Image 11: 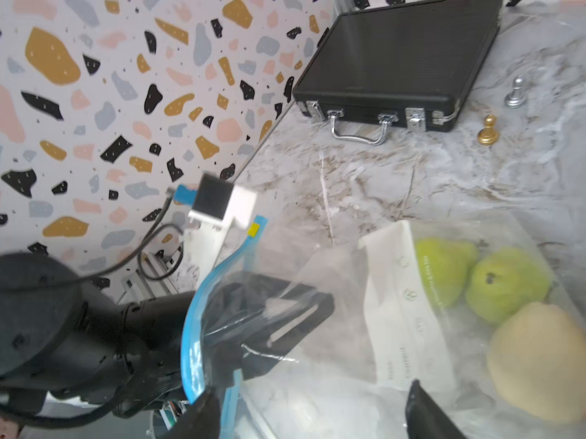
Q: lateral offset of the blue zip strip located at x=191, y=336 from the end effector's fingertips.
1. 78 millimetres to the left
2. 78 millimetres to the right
1. 78 millimetres to the left
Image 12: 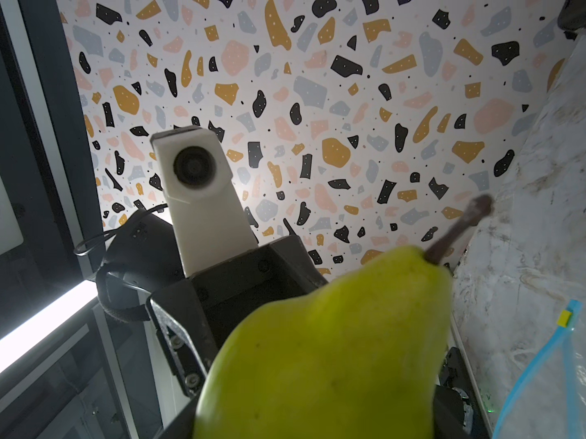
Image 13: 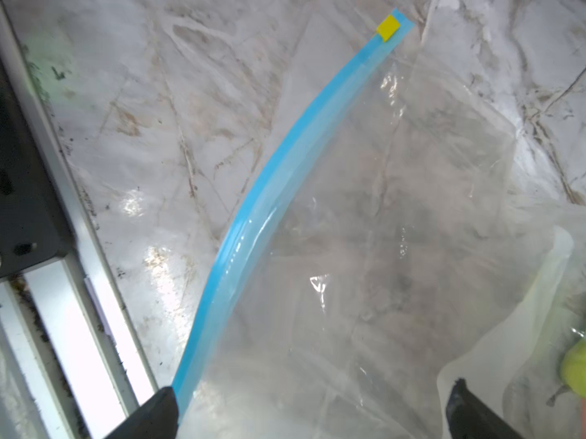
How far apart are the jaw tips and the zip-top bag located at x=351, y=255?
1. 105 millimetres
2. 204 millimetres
1. 105 millimetres
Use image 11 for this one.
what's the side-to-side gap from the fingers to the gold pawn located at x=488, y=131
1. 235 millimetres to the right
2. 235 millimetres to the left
1. 235 millimetres to the right
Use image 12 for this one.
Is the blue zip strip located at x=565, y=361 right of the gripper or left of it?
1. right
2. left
1. right
